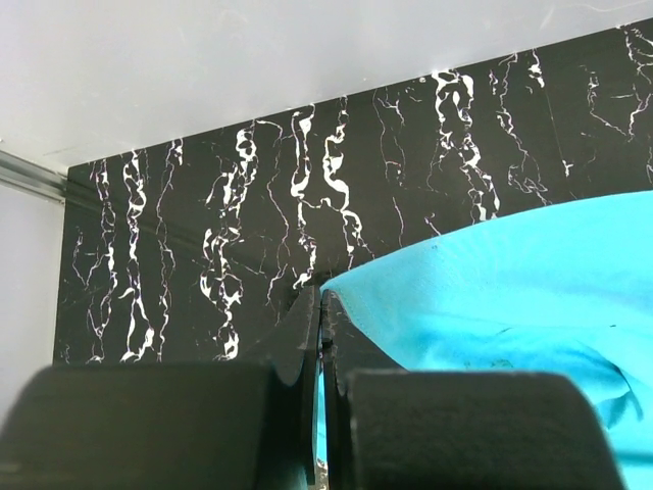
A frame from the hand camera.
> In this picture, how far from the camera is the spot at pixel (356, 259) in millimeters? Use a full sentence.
The estimated depth of the spot at pixel (356, 259) from the camera is 399 mm.
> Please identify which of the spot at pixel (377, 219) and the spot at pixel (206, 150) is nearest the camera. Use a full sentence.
Of the spot at pixel (377, 219) and the spot at pixel (206, 150), the lower depth value goes to the spot at pixel (377, 219).
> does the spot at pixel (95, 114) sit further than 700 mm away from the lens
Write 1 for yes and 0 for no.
0
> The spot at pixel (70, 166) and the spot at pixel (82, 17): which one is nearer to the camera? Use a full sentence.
In the depth comparison of the spot at pixel (70, 166) and the spot at pixel (82, 17), the closer one is the spot at pixel (82, 17).
